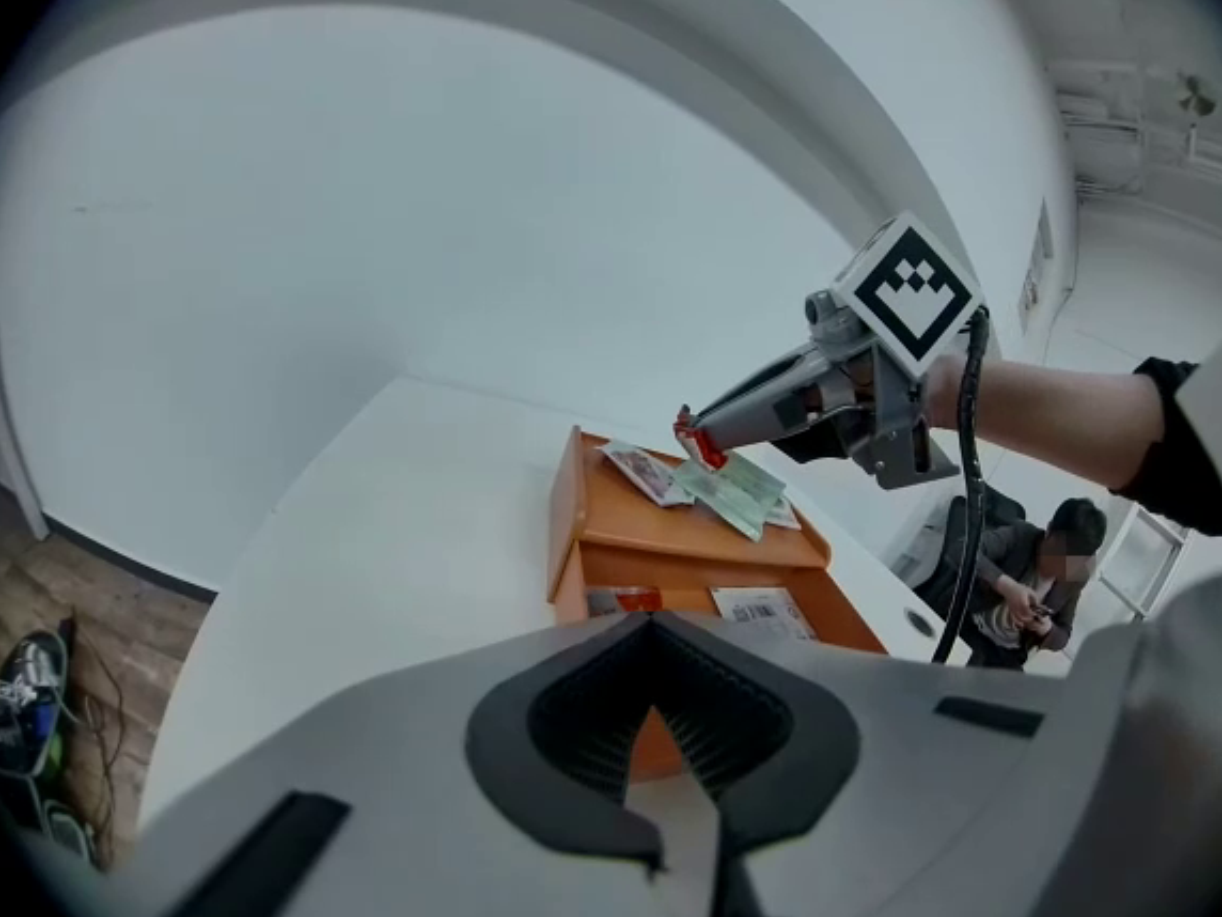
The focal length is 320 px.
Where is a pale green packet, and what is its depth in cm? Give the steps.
Pixel: (706, 486)
Opposite edges: (677, 467), (764, 525)
Apparent size = √((764 - 677)² + (525 - 467)²) = 105 px
True size ≈ 8.9 cm
Distance from the camera = focal length × true size / apparent size = 320 × 8.9 / 105 = 27.1 cm
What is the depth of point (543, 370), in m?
0.513
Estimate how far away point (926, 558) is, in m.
1.427
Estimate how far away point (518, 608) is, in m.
0.204
